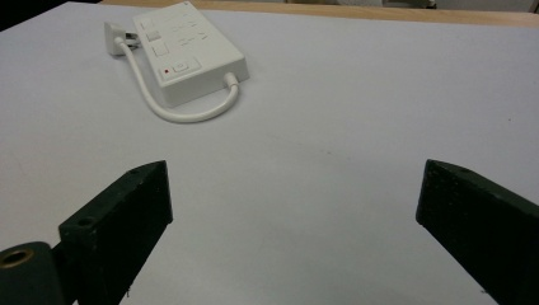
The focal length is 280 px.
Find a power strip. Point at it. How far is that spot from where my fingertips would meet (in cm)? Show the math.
Where the fingertips would meet: at (290, 168), depth ≈ 11.2 cm
Power strip: at (191, 54), depth ≈ 28.4 cm
Forward = object depth − fingertip depth = 28.4 − 11.2 = 17.2 cm
Right of the fingertips ≈ -8.9 cm
Down from the fingertips ≈ -10.8 cm
Straight-line distance = √(forward² + right² + down²) = √(17.2² + (-8.9)² + (-10.8)²) = 22.2 cm
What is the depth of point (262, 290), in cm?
14.4
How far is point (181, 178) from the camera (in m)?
0.202
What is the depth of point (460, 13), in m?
0.370
